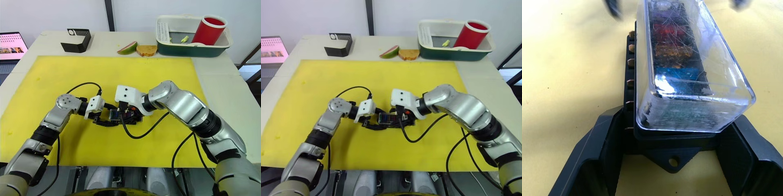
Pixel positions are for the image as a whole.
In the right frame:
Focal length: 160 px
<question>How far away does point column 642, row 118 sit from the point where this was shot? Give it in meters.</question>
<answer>It's roughly 0.063 meters from the lens.</answer>
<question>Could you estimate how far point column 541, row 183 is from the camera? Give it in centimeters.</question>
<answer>7.8 centimeters.</answer>
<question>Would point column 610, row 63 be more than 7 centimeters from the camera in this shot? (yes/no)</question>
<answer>yes</answer>
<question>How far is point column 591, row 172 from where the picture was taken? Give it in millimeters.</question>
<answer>About 57 millimeters from the camera.</answer>
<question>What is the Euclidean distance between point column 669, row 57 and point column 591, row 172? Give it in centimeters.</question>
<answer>Approximately 5.6 centimeters.</answer>
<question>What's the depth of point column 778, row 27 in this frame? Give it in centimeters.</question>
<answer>It's roughly 16.4 centimeters from the lens.</answer>
